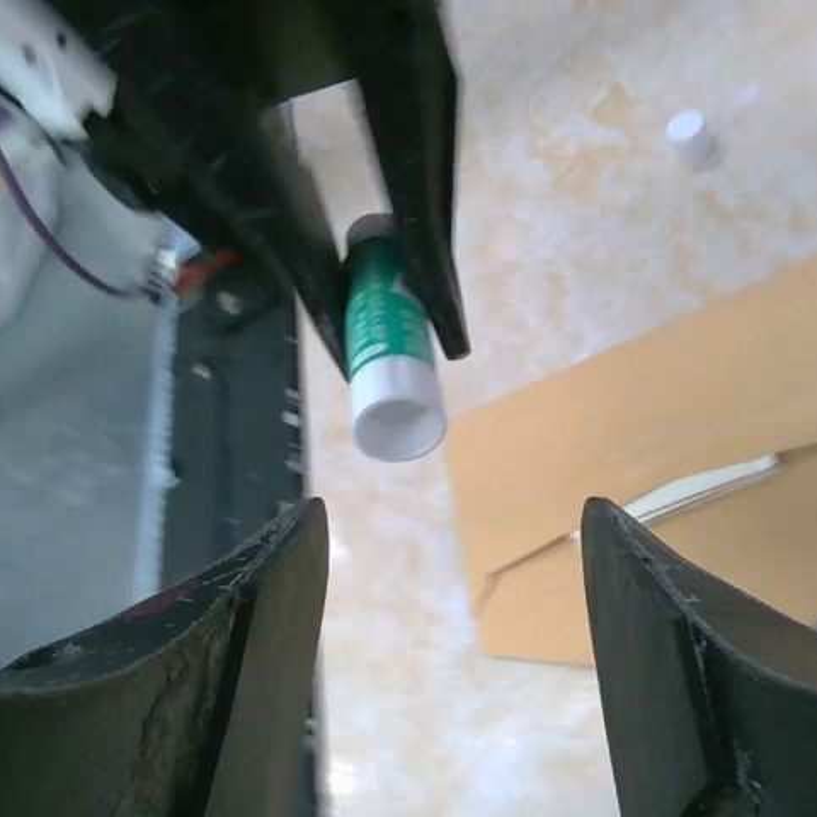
Q: What forward advance puts the fingertips level with the brown kraft envelope? Reply in plain English.
A: 5.7 in from the fingertips.
Q: does the gripper's pointing line pass within 0.33 in of the glue stick at (397, 407)
True or false?
A: False.
Q: how much do we shift the wrist sideways to center the fingers on the brown kraft envelope
Reply in plain English.
A: About 5.5 in to the right, I think.
Q: What is the depth gap between the gripper fingertips and the glue stick at (397, 407), along the approach direction only? Reply in plain English.
A: Around 0.5 in to go.
